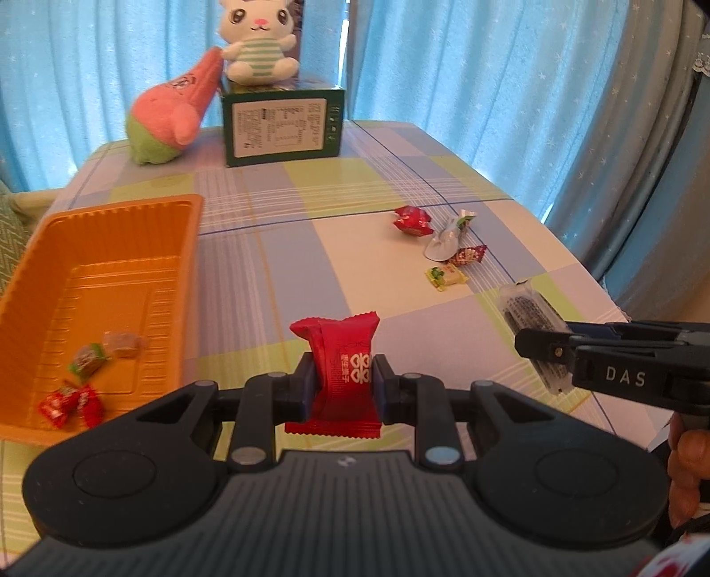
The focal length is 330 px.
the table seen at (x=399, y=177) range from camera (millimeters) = 540
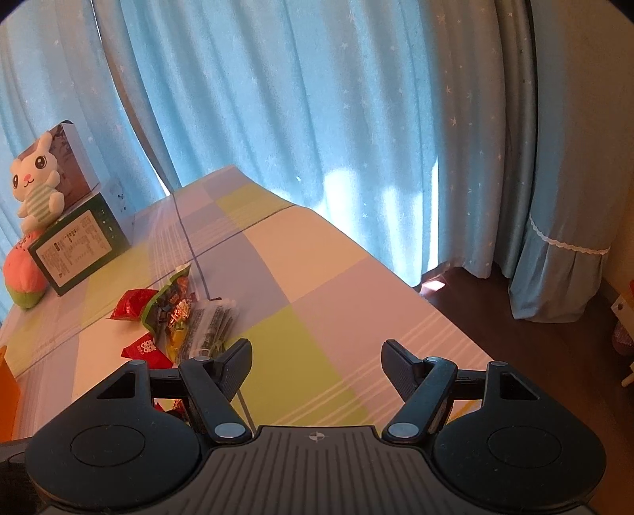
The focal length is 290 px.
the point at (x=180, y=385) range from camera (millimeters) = 83
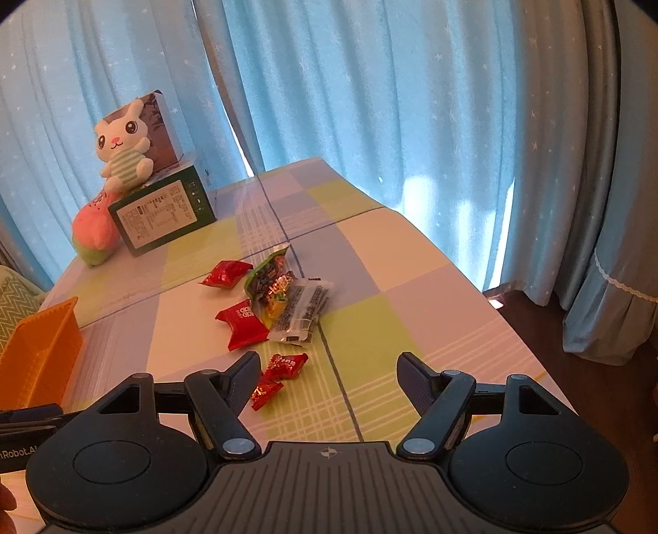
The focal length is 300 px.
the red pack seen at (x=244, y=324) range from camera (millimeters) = 321
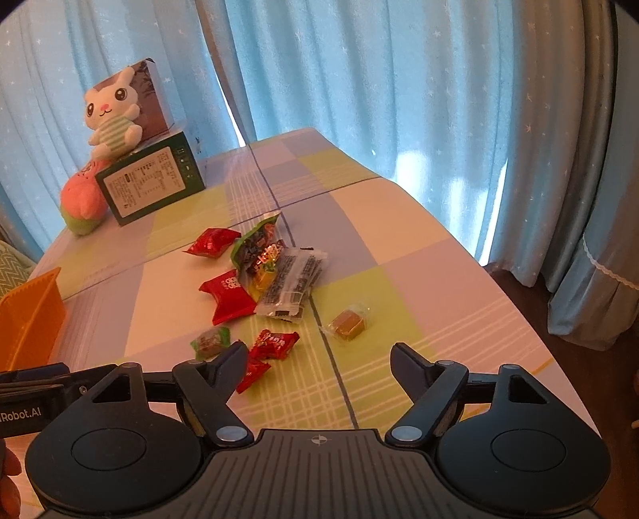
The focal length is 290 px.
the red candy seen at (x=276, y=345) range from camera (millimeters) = 235
